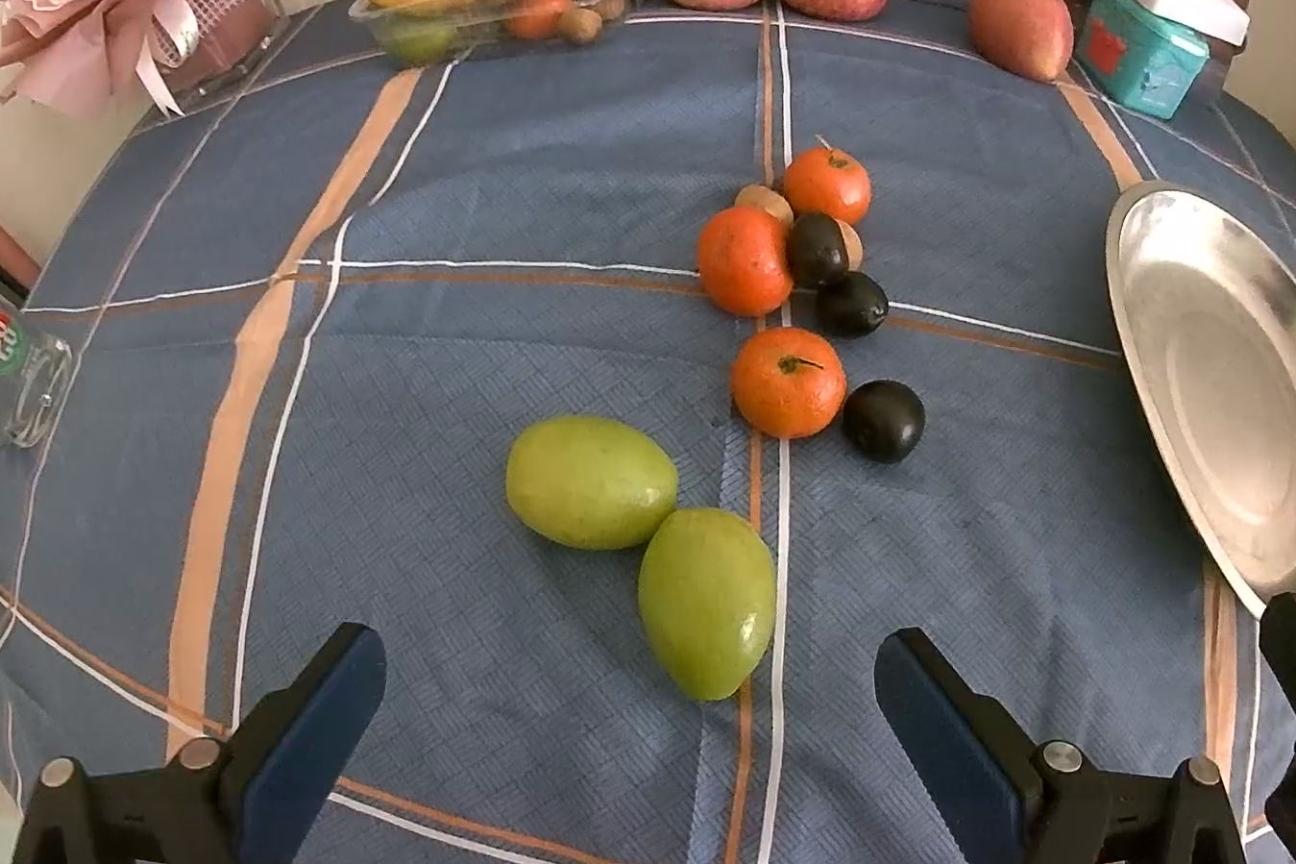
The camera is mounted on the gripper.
Q: Which object, the dark fruit at (884, 413) or the orange at (788, 374), has the smaller real-world dimensions?
A: the dark fruit
Q: Camera stays still; the dark fruit at (884, 413) moves. Right or left to be horizontally centred?
A: left
Q: Toward the dark fruit at (884, 413), how far does the green fruit at (708, 574) need to go in each camera direction: left/right, up/down, forward/back?
A: right by 0.06 m / up by 0.04 m / forward by 0.02 m
Q: Hey, can you tell me if the green fruit at (708, 574) is narrower than 0.02 m? Return a boolean.
A: false
